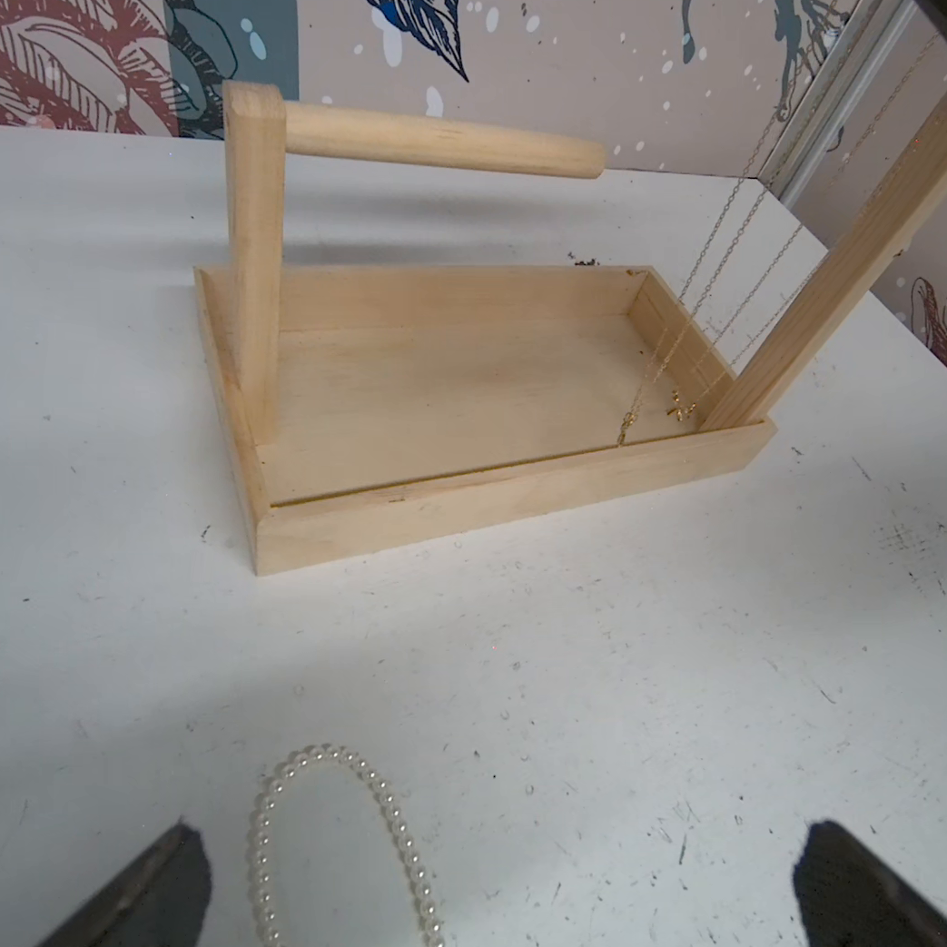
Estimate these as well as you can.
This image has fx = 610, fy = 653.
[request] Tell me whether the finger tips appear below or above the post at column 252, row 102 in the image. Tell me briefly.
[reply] The finger tips appear below the post at column 252, row 102 in the image.
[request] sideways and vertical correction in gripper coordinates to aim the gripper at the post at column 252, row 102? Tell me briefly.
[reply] It's 76 mm to the left and 106 mm up.
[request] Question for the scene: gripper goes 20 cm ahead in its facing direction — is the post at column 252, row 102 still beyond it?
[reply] no
